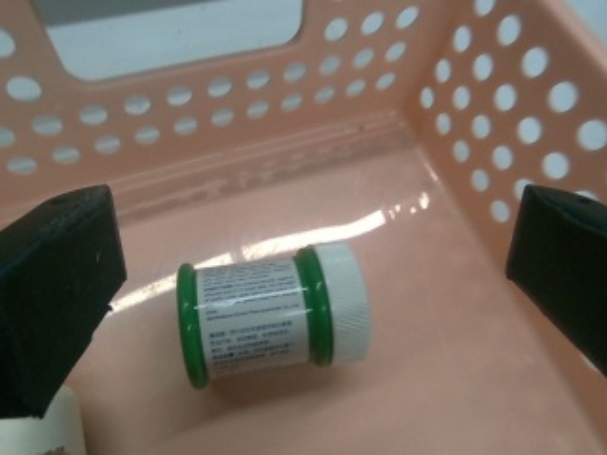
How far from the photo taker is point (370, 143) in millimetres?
194

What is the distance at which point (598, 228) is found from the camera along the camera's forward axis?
68 millimetres

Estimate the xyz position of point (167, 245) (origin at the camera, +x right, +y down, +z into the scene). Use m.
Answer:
(-0.054, 0.007, 0.161)

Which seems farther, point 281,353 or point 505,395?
point 505,395

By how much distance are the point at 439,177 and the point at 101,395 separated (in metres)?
0.161

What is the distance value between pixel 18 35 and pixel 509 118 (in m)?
0.156

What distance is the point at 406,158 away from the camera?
0.193m

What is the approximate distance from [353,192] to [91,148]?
10.6cm

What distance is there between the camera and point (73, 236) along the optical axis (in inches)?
2.80

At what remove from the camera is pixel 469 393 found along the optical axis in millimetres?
151

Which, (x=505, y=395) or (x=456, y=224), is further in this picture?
(x=456, y=224)

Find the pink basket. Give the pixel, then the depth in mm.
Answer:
(480, 122), 159 mm

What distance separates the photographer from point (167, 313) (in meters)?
0.150

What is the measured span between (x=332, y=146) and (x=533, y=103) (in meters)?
0.082

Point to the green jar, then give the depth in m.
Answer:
[258, 321], 0.118 m

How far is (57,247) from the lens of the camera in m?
0.067

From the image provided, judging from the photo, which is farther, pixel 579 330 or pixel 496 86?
pixel 496 86

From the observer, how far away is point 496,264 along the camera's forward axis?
0.562 ft

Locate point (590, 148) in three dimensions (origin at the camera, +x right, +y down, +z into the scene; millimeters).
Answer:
(85, -23, 123)
